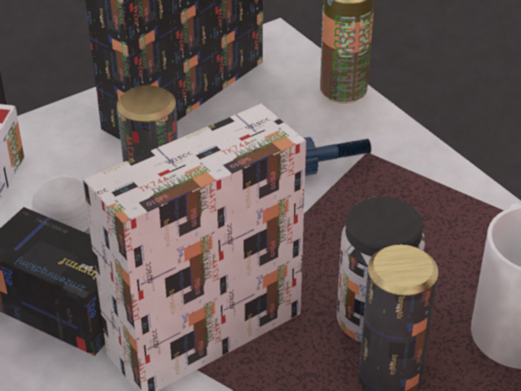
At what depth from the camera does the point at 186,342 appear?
35.80 inches

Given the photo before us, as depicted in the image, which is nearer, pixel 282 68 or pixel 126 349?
pixel 126 349

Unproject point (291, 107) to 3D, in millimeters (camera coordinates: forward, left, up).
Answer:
(1223, -33, 96)

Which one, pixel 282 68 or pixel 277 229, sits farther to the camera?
pixel 282 68

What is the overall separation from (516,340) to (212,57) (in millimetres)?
472

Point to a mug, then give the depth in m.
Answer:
(501,292), 0.898 m

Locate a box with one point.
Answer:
(50, 279)

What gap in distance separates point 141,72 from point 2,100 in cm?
117.0

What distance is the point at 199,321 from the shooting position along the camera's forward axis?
904mm

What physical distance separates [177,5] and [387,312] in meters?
0.431

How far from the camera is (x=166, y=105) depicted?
100.2cm

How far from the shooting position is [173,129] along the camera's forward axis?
101.7cm

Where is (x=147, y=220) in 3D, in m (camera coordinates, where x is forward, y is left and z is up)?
(0.801, 0.081, -0.018)

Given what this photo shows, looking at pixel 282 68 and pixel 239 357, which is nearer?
pixel 239 357

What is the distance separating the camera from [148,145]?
39.72 inches

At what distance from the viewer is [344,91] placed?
121.4 cm

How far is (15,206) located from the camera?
3.612ft

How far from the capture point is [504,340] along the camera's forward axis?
92.6cm

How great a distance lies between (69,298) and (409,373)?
0.931ft
